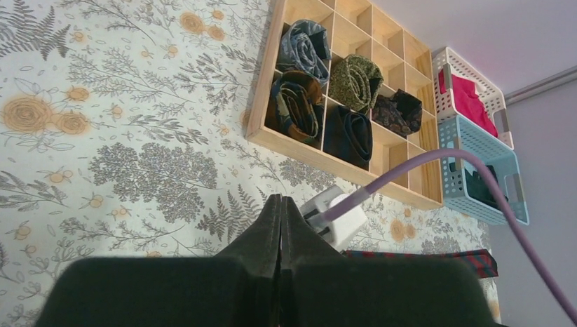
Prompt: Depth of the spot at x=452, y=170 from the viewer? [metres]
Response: 0.673 m

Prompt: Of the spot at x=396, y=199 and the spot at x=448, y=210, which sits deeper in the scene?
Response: The spot at x=448, y=210

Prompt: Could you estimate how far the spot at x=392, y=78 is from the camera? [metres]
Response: 0.721 m

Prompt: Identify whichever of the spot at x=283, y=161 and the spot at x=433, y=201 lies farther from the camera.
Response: The spot at x=433, y=201

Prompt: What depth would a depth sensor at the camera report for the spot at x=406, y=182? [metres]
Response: 0.594 m

